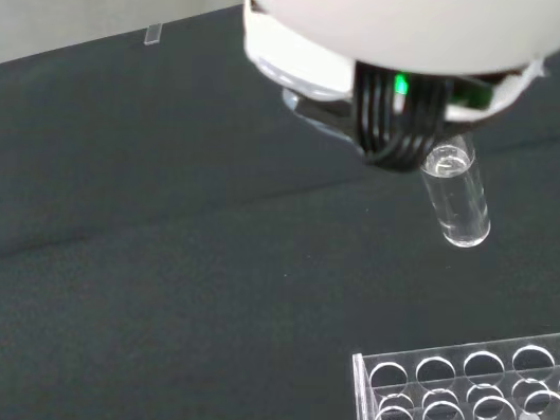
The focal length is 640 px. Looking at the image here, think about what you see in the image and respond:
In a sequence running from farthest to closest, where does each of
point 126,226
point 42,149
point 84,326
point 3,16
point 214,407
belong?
point 3,16
point 42,149
point 126,226
point 84,326
point 214,407

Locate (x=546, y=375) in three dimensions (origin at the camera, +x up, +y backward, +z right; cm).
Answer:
(-9.7, -37.7, 15.6)

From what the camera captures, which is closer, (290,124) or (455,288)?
(455,288)

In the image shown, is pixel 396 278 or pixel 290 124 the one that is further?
pixel 290 124

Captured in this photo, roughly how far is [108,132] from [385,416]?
1.366 ft

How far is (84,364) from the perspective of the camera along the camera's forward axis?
47.5 centimetres

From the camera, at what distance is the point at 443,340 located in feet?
1.370

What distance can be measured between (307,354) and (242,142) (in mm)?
239

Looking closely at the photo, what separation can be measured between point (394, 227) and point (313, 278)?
0.242 feet

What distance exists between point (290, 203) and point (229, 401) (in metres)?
0.176

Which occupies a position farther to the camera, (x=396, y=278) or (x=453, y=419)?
(x=396, y=278)

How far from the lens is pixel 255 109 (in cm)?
63.3

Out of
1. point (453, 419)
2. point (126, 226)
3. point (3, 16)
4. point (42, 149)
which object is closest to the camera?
point (453, 419)

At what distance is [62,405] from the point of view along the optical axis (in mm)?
455

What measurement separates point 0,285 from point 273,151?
0.257 m

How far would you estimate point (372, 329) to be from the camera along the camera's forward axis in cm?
43.6

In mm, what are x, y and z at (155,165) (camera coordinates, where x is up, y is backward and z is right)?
(42, -611, -117)

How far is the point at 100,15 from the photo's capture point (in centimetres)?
111.0

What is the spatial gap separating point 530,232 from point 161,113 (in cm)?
38.1

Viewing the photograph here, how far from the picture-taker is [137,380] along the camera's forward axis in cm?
45.4

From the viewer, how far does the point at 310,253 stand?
0.494 metres

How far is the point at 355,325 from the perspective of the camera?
17.38 inches

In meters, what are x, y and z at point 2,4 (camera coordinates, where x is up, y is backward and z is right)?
(0.339, -1.093, -0.456)
